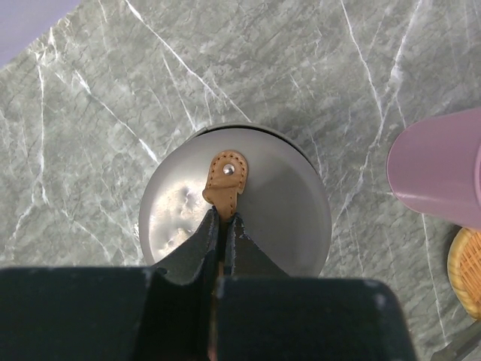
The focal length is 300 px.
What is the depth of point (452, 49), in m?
0.305
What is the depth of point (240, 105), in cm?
32.8
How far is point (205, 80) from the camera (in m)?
0.329
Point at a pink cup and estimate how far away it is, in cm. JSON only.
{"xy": [434, 156], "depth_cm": 23.0}
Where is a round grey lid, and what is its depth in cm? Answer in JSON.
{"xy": [282, 206], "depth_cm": 15.3}
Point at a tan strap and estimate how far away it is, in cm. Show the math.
Position in the image: (224, 186)
Edges: (207, 180), (243, 190)
Apparent size = √((243 − 207)² + (190 − 180)²) = 37 px
Real size ≈ 1.9 cm
Distance = focal length × real size / apparent size = 300 × 1.9 / 37 = 15.4 cm
